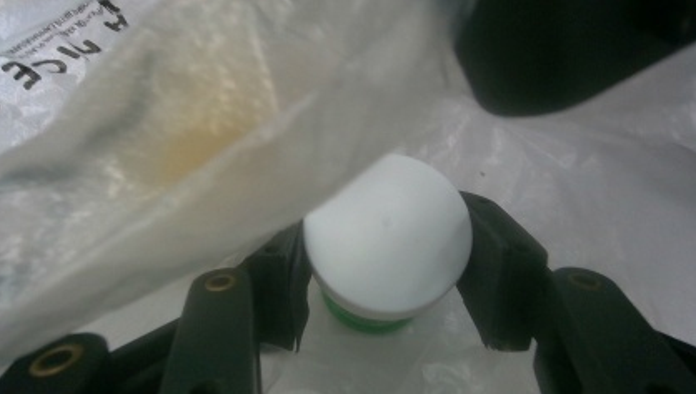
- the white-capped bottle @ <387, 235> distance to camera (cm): 8
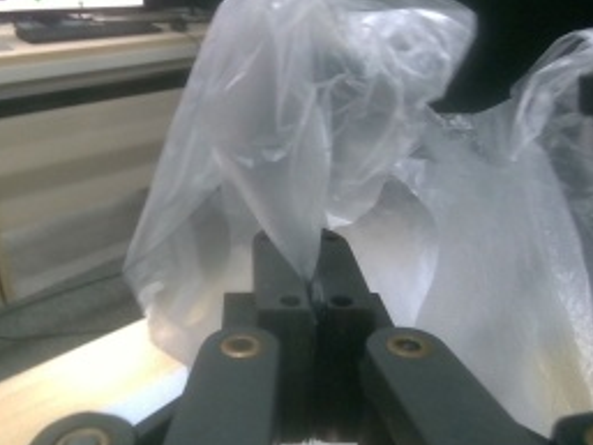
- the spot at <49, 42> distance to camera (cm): 138
